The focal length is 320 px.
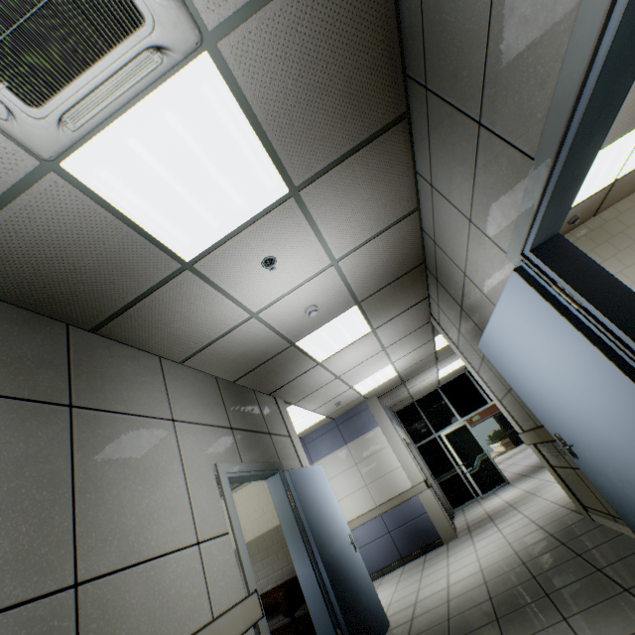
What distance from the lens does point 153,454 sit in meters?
2.47

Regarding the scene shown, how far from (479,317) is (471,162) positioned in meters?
1.90

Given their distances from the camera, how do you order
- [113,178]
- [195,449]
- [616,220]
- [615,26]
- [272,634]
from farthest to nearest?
[616,220] > [272,634] > [195,449] > [113,178] > [615,26]

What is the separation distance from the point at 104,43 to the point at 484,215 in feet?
7.41

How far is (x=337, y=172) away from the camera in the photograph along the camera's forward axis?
7.89ft

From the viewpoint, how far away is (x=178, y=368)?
339 cm

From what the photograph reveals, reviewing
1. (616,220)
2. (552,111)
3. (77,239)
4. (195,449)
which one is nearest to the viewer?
(552,111)

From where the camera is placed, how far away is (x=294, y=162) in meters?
2.19

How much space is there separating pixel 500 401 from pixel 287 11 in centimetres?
497

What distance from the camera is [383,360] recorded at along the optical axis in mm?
6293

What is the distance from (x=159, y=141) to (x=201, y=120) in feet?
0.86

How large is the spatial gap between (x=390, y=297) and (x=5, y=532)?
3974 mm

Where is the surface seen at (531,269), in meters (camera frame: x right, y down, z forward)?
(1.34, -0.30, 1.99)

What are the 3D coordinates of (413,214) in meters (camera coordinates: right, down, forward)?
(0.96, -1.03, 3.18)

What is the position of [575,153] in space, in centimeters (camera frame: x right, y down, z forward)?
(110, -70, 136)

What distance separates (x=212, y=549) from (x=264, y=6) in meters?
3.46

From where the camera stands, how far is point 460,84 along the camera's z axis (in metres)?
1.67

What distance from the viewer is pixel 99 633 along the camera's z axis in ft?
5.14

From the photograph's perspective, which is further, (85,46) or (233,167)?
(233,167)

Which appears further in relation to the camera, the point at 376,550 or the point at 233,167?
the point at 376,550

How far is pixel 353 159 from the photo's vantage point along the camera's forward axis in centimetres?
238

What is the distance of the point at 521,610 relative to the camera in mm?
2834

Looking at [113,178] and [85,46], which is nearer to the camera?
[85,46]
